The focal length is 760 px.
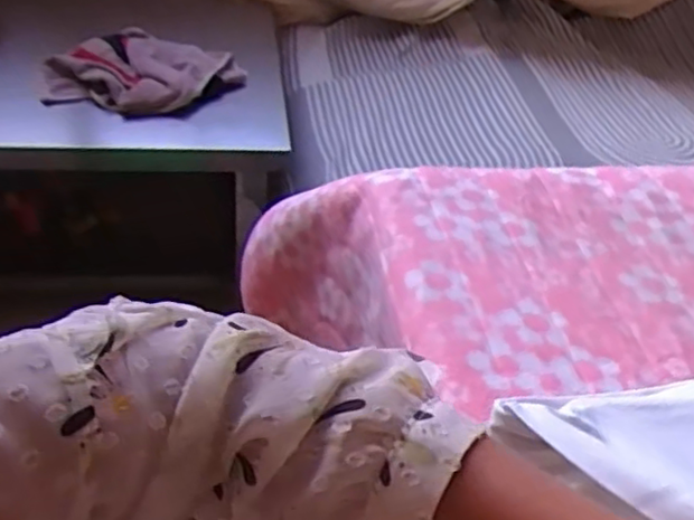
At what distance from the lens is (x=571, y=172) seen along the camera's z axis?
25.67 inches

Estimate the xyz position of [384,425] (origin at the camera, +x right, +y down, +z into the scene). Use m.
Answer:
(0.015, 0.067, 0.310)

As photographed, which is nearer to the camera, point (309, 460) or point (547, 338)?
point (309, 460)

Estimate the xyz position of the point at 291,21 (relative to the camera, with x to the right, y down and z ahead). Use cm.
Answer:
(-11.9, -51.4, 163.8)

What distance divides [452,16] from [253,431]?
1.377 meters

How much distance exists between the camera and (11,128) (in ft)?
3.864

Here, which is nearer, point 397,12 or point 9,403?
point 9,403

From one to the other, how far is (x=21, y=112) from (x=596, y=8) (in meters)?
1.212

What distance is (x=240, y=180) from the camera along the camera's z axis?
116.9 centimetres

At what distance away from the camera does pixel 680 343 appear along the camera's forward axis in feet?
1.631

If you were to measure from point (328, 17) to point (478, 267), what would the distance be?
3.875 feet

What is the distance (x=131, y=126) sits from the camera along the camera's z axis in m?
1.156

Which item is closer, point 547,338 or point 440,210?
point 547,338

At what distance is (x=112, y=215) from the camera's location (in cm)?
140.5

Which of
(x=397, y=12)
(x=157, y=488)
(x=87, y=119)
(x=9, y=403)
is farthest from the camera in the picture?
(x=397, y=12)

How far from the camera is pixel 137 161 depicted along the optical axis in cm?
113.5

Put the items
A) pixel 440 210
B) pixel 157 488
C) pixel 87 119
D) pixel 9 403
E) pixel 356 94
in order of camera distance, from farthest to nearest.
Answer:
pixel 356 94 → pixel 87 119 → pixel 440 210 → pixel 157 488 → pixel 9 403

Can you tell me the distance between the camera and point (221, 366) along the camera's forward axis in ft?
1.064

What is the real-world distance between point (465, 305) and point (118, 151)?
764 mm

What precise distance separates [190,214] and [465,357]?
984mm

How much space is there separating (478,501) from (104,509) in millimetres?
145

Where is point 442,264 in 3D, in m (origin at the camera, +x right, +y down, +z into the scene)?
(0.068, 0.003, 0.542)

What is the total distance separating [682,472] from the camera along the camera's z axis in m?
0.339
